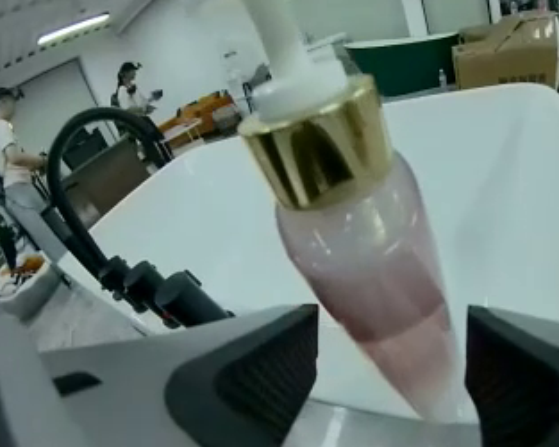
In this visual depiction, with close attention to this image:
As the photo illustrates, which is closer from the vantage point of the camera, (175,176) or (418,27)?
(175,176)

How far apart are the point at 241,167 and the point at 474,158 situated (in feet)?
2.880

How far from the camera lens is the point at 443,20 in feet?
7.290

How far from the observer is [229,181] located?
1.213 metres

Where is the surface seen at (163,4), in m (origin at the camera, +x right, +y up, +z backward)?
(-2.348, 3.557, -3.994)

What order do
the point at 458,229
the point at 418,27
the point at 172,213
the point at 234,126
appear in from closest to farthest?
1. the point at 458,229
2. the point at 172,213
3. the point at 418,27
4. the point at 234,126

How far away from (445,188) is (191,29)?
4.973 metres

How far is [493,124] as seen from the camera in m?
0.522

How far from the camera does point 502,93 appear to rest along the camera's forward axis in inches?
18.70

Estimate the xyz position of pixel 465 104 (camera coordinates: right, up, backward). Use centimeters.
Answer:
(47.7, 31.6, -55.0)

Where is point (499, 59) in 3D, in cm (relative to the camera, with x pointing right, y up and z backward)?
(138.1, 108.8, -115.6)

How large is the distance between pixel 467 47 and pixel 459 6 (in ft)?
4.708

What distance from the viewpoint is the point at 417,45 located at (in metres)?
2.036

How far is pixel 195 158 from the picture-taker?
1246 millimetres

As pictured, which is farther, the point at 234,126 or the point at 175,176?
the point at 234,126

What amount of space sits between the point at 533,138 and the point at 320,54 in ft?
10.079

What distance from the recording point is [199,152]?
4.072 feet

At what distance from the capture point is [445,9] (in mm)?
2124

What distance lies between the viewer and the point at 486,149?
567 mm

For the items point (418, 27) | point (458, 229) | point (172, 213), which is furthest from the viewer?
point (418, 27)

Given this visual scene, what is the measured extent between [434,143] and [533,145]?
0.282 m

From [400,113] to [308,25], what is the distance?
347.0 centimetres
